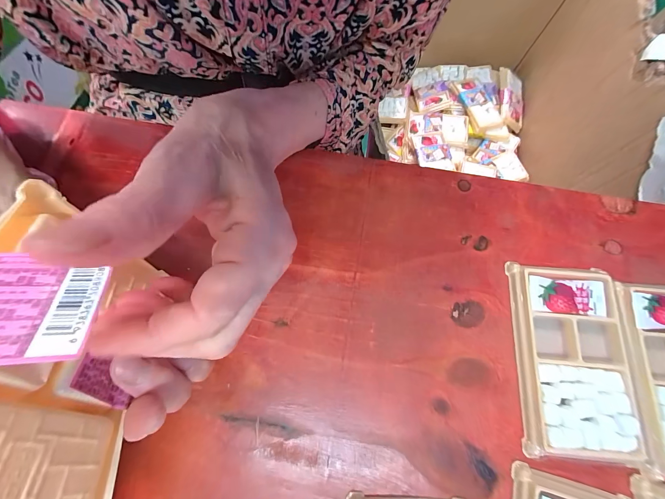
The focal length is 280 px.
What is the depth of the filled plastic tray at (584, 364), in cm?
21.2
